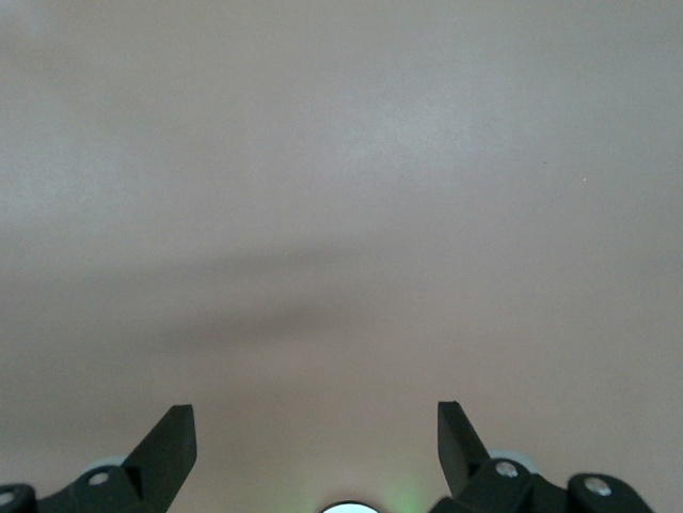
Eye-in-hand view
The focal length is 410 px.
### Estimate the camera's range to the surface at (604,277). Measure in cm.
63.8 cm or so.

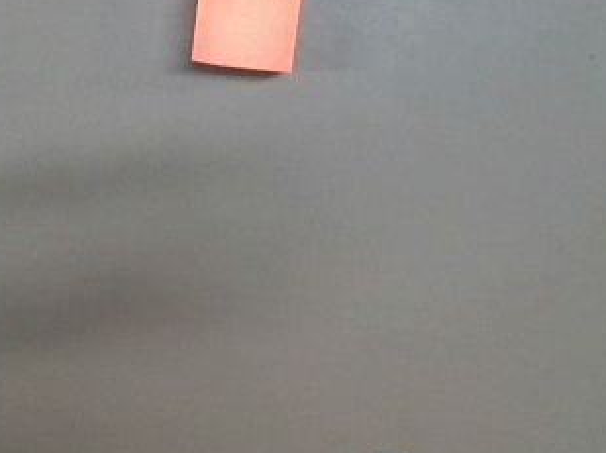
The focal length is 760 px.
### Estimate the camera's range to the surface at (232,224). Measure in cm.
53.9 cm or so.

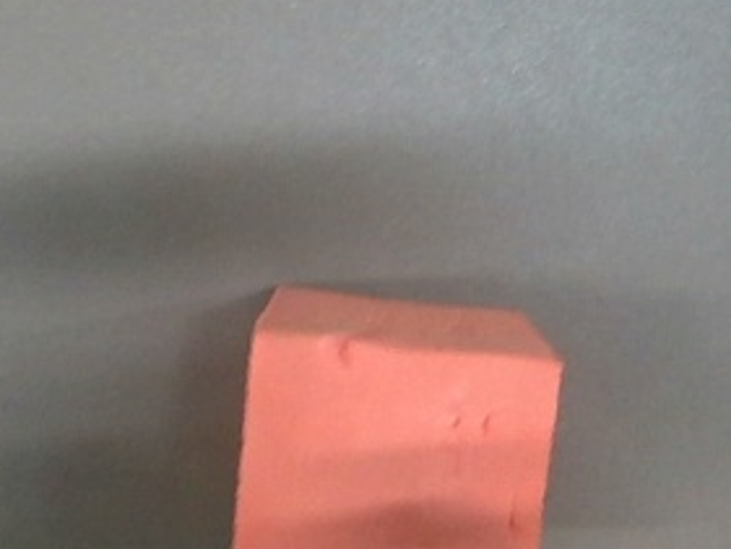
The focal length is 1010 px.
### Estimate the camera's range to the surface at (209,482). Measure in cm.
26.5 cm or so.

